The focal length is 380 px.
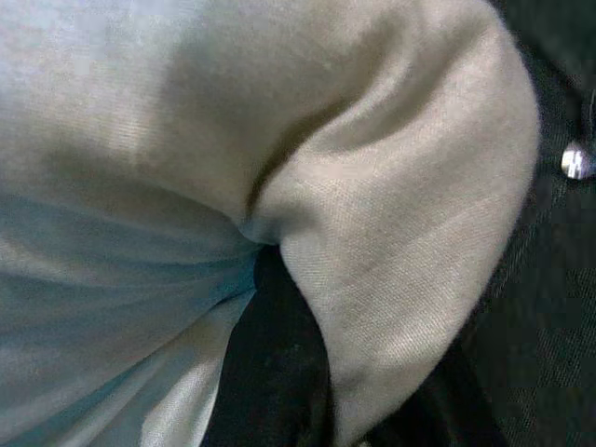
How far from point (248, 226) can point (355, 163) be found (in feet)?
0.073

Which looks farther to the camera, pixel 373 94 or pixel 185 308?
pixel 185 308

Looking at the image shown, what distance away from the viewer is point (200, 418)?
92 millimetres

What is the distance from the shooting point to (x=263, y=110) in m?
0.056

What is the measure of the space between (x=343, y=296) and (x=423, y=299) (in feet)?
0.038

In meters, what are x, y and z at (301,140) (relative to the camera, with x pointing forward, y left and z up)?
(0.060, 0.000, 0.013)

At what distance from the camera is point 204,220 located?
0.066 meters

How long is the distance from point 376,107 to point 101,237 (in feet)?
0.164

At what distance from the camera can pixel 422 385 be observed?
55 mm

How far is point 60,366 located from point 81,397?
1.3 centimetres

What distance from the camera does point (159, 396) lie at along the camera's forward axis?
0.097 meters

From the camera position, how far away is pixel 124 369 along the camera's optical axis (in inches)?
3.81

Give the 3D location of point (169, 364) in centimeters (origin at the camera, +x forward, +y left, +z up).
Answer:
(9.7, 3.3, -3.7)

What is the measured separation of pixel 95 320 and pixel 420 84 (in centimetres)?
8.1

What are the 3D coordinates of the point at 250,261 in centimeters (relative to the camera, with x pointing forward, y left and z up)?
(8.7, 1.1, -0.9)

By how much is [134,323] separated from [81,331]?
1.1 centimetres

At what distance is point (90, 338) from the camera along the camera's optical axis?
87mm

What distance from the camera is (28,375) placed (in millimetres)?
89

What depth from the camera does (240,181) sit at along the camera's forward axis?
0.201 ft

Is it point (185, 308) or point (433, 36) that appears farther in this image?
point (185, 308)

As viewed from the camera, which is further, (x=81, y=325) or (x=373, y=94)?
(x=81, y=325)
